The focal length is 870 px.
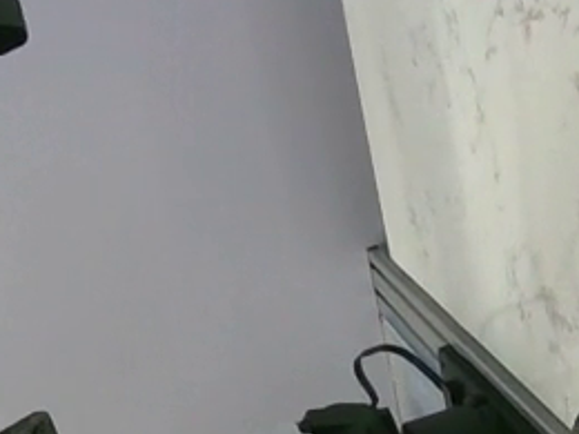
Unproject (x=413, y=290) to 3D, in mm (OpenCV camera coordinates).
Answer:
(107, 64, 747)

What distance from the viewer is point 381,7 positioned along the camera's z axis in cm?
63.4

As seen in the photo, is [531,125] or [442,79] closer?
[531,125]

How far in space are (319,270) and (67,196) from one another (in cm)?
25.3

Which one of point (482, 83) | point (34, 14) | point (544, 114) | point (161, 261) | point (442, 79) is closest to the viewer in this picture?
point (544, 114)

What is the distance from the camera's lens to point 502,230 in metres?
0.517

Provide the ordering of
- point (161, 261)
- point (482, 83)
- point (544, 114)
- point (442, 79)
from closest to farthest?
point (544, 114), point (482, 83), point (442, 79), point (161, 261)

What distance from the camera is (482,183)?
527 mm

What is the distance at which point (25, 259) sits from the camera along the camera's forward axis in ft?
2.666

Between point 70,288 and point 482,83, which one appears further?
point 70,288

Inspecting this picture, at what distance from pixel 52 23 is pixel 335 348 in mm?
414

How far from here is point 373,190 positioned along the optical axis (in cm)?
86.9

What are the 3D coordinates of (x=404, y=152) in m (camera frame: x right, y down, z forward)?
(0.088, -0.048, 0.670)

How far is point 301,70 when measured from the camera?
0.824 metres

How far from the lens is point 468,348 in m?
0.632

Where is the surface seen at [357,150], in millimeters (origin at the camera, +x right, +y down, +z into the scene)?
(67, -63, 856)

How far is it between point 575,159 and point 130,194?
50.0cm

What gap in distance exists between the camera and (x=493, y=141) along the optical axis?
1.623 feet

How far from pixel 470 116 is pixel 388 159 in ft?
0.647

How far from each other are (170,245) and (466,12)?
434 millimetres

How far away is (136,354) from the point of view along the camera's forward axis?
859 mm

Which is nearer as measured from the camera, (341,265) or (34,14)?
(34,14)

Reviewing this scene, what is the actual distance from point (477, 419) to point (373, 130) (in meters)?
0.269
